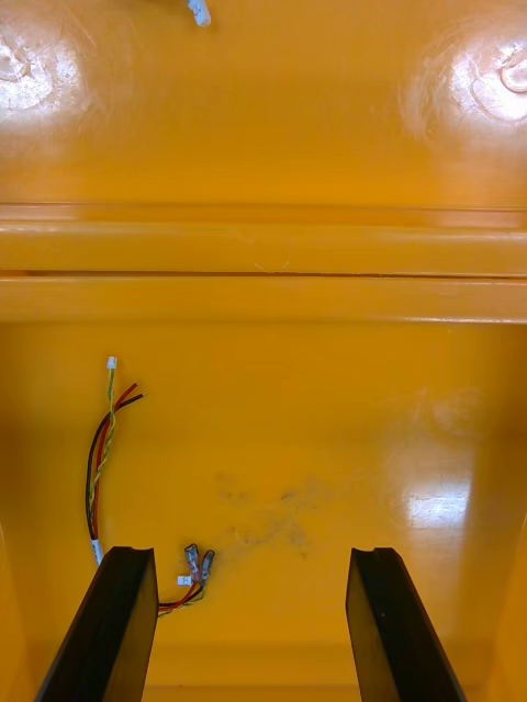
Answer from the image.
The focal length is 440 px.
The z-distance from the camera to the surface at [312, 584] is 0.259m.
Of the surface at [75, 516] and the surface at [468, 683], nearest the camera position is the surface at [75, 516].
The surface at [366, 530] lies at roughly 0.247m from the camera.
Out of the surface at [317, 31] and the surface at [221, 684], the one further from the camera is the surface at [221, 684].
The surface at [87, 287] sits 0.135m from the camera.
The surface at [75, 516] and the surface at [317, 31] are 0.261m apart.
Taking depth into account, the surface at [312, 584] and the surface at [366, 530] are 0.049m apart.
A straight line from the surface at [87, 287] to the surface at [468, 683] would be 0.354m long.
